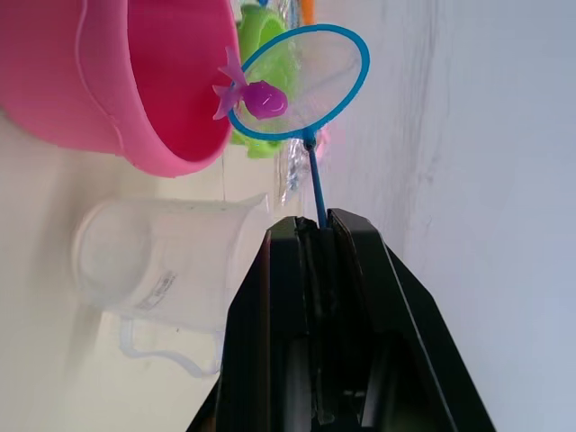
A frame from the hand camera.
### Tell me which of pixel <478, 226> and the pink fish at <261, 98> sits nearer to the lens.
Closer: the pink fish at <261, 98>

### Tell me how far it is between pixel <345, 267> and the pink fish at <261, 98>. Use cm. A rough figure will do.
It comes to 13cm.

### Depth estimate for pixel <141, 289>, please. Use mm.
It's 210mm away.

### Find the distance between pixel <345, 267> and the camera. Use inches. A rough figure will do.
The camera is 3in from pixel <345, 267>.

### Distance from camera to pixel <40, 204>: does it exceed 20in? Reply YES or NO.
NO.

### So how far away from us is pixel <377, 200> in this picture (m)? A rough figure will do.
Maybe 0.74m.

